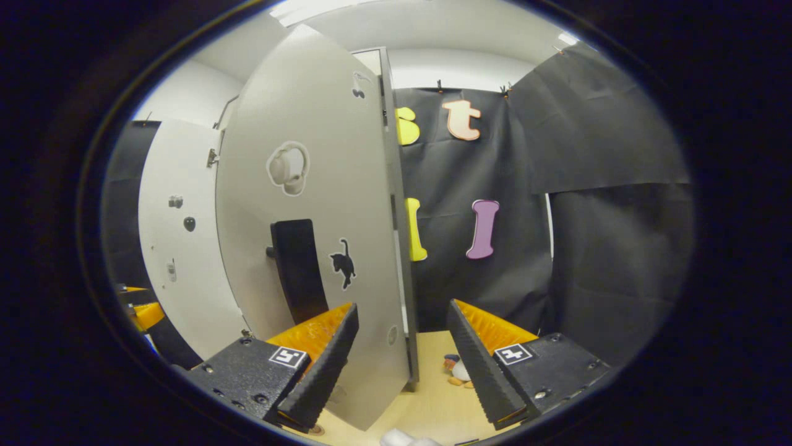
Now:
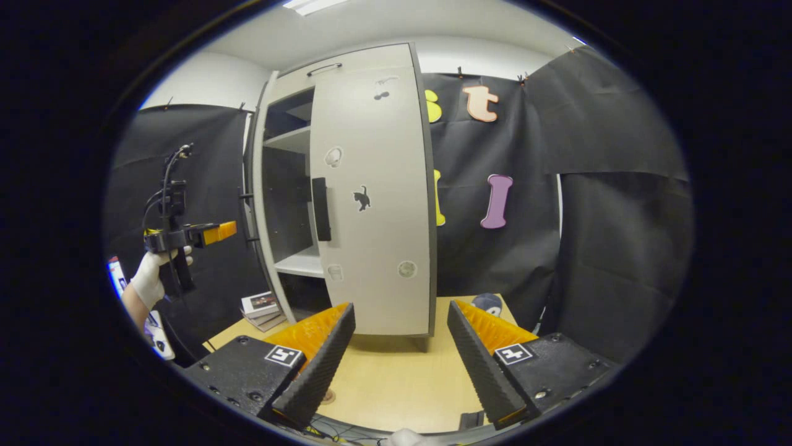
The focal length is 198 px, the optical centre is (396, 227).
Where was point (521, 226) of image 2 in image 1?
[509, 252]
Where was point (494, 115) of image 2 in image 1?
[476, 132]
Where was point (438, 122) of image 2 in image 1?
[415, 144]
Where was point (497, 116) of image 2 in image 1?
[480, 133]
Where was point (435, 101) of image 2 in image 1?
[413, 120]
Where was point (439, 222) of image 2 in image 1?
[419, 255]
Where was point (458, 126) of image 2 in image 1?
[438, 147]
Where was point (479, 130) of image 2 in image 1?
[461, 150]
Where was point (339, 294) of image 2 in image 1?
hidden
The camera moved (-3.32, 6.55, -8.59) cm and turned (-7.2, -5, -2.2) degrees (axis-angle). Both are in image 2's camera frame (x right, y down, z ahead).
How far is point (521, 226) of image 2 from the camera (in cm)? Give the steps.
Match in image 1: (509, 252)
Lens distortion: too large to triangulate
Estimated depth ≈ 88.0 cm
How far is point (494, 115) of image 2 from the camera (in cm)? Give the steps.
Match in image 1: (476, 132)
Lens distortion: too large to triangulate
Estimated depth ≈ 78.2 cm
